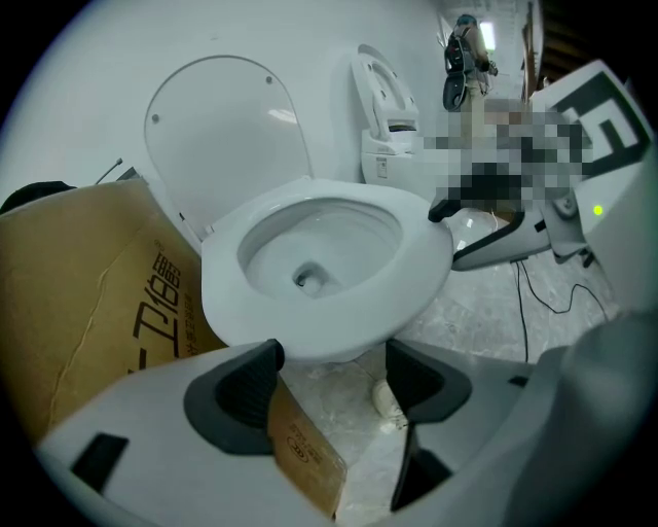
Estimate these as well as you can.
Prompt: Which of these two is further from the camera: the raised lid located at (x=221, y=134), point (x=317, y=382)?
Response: point (x=317, y=382)

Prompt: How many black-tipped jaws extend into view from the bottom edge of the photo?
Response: There are two black-tipped jaws.

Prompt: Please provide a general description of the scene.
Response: A white toilet with its lid up stands against a white wall on a pale, marbled floor, with brown cardboard bearing dark printed characters to its left. Another white fixture with an upright lid is visible behind it, and white robotic equipment with a black-and-white marker is at the right, beside a pixelated area. Black-tipped gripper jaws appear in the foreground.

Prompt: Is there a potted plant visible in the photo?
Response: No, there is not.

